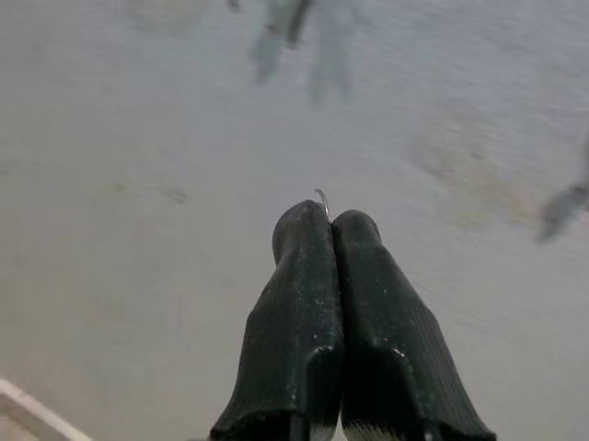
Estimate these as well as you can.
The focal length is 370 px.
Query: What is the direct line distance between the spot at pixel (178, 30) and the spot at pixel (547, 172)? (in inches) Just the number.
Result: 13.1
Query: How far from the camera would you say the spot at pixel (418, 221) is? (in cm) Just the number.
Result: 33.0
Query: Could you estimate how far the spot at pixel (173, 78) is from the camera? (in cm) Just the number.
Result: 35.1
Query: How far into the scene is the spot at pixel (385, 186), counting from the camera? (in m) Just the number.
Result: 0.327
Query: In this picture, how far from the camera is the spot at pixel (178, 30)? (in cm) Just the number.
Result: 33.2
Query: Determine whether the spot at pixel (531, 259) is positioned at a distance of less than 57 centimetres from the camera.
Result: Yep
